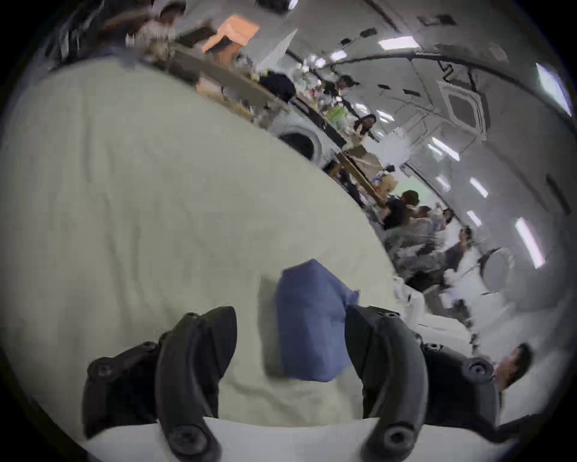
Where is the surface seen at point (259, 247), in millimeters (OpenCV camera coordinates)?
(-45, 25, 254)

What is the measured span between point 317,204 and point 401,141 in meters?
7.02

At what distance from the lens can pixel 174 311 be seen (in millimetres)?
123

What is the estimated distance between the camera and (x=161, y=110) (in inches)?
10.40

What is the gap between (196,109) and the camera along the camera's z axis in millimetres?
392

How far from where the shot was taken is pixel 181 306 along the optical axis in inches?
5.15

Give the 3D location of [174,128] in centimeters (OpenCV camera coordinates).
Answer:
(-24.0, -21.5, 26.3)

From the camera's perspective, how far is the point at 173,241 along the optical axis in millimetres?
162

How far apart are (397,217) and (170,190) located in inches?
71.76

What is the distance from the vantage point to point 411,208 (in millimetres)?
1503

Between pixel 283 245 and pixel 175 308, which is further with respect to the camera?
pixel 283 245

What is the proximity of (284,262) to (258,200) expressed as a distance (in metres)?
0.13

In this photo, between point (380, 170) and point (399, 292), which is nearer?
point (399, 292)

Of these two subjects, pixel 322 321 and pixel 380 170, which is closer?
pixel 322 321

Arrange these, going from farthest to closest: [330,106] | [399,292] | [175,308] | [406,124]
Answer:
[406,124]
[330,106]
[399,292]
[175,308]

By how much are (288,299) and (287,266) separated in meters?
0.08

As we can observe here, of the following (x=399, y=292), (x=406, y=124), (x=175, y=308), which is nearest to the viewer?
(x=175, y=308)

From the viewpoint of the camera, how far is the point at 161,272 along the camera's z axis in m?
0.14

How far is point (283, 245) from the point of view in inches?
11.80

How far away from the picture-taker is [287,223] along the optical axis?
35.4cm

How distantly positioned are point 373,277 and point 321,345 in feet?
1.54

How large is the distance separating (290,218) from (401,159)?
7.37 meters

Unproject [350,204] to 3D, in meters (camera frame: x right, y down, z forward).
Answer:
(0.380, -0.165, 1.004)
